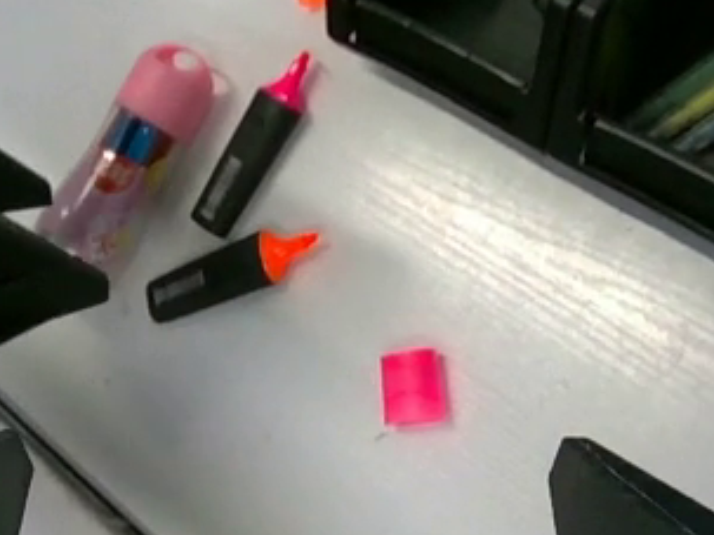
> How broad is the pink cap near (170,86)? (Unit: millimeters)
41 mm
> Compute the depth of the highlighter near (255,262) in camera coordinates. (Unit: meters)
0.436 m
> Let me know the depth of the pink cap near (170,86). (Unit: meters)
0.454 m
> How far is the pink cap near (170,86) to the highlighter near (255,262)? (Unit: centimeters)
10.0 cm
